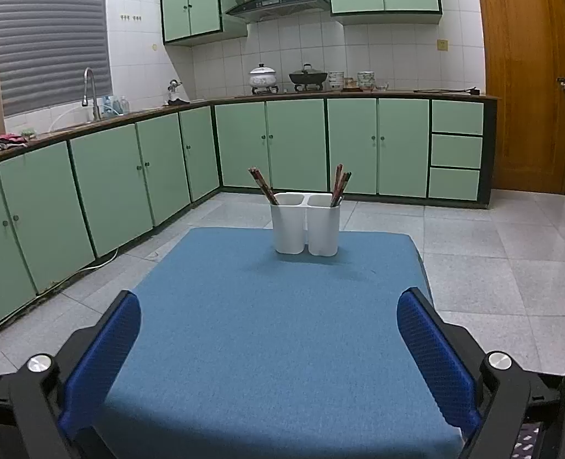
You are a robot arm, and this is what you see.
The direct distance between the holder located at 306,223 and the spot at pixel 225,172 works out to 7.2 ft.
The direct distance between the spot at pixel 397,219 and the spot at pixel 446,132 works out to 2.3 ft.
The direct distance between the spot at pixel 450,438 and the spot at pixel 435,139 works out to 6.9 ft.
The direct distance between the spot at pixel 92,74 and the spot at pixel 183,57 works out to 4.1 ft.
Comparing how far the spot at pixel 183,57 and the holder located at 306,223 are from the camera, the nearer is the holder located at 306,223.
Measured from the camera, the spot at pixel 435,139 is 6.8 ft away.
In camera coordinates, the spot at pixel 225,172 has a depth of 9.2 ft.
